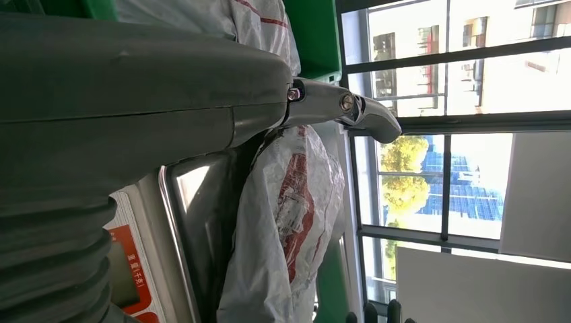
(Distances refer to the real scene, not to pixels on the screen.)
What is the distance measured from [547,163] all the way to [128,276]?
301.9 cm

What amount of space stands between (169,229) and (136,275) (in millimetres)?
37

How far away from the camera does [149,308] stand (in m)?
0.21

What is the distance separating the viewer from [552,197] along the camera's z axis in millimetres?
2318

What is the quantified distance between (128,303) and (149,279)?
2.0 centimetres

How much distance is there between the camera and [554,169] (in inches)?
89.41

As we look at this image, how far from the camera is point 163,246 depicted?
209mm

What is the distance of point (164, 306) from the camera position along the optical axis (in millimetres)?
214

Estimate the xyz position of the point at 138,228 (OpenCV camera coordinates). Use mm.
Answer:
(-102, 44, 196)

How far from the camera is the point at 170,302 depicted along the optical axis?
21.6 cm

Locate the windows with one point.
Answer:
(464, 60)

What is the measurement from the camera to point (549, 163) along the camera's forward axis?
2.28 meters

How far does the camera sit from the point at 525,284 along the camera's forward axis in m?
2.62

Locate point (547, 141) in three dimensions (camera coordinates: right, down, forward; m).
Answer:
(2.051, -0.172, 2.257)
